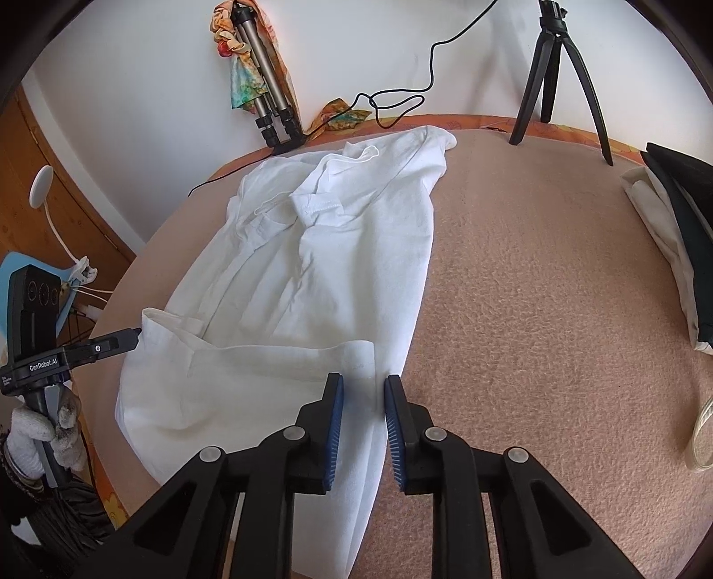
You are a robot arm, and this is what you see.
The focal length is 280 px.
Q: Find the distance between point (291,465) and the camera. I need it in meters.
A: ~0.067 m
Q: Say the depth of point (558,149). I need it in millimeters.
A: ~213 mm
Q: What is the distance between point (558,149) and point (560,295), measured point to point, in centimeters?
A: ~22.3 cm
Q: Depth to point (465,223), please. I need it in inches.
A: ~7.2 in
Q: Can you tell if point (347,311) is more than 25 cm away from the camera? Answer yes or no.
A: no
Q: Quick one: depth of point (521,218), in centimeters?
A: ~17.1 cm
